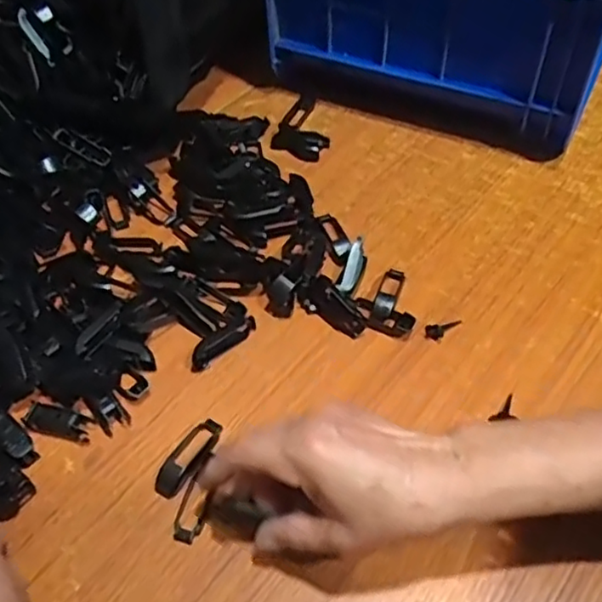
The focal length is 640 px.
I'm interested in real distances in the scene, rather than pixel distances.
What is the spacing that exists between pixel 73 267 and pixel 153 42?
19.5 centimetres

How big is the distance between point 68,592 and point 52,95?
1.365ft

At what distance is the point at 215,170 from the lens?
0.571 metres

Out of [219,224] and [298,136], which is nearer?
[219,224]

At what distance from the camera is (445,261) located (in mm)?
516

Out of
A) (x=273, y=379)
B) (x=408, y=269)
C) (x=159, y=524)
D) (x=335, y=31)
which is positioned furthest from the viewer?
(x=335, y=31)

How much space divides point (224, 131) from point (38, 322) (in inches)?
10.20

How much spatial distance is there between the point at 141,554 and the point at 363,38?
1.533ft

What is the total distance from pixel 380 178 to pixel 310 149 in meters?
0.073

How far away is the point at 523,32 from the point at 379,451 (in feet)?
1.175

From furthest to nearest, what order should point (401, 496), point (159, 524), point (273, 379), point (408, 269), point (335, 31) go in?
1. point (335, 31)
2. point (408, 269)
3. point (273, 379)
4. point (159, 524)
5. point (401, 496)

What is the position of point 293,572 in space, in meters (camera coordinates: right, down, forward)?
(-0.004, 0.159, 0.375)

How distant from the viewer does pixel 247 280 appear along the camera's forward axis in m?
0.508

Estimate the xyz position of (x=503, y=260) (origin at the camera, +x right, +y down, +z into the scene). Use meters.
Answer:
(0.163, -0.032, 0.514)

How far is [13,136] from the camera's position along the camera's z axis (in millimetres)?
572

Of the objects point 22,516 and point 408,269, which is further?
point 408,269

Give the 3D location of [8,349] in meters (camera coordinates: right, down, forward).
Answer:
(-0.201, 0.033, 0.441)

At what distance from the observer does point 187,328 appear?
0.485m

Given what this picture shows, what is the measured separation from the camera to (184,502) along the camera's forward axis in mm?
400

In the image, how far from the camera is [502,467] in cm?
31.8

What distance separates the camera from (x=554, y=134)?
0.556 metres

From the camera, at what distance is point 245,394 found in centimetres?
45.0

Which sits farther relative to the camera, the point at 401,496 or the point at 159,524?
the point at 159,524
